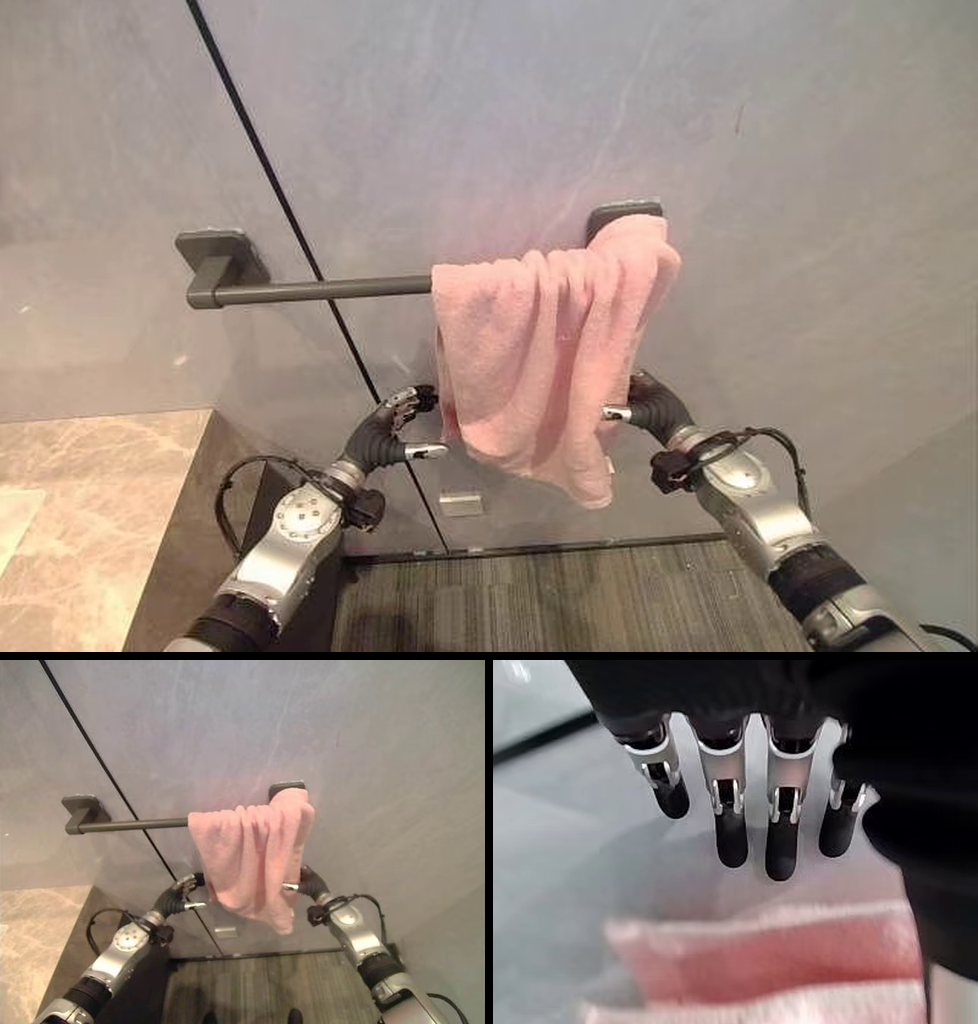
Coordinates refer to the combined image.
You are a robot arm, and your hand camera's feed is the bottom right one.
depth from camera for the point at <831, 748>
(Unit: cm)
Answer:
19.2 cm
Does the point at <640, 744> appear closer to the camera than the point at <685, 670> in this picture?
Answer:
no
What's the camera depth reading for the point at <851, 746>? (Unit: cm)
Answer:
6.6 cm
Depth estimate for the point at <752, 693>, please. (Unit: cm)
Answer:
7.9 cm
What's the length of the vector from the point at <831, 748> to the point at <662, 682>? (Unit: cm)
Answer:
13.0 cm
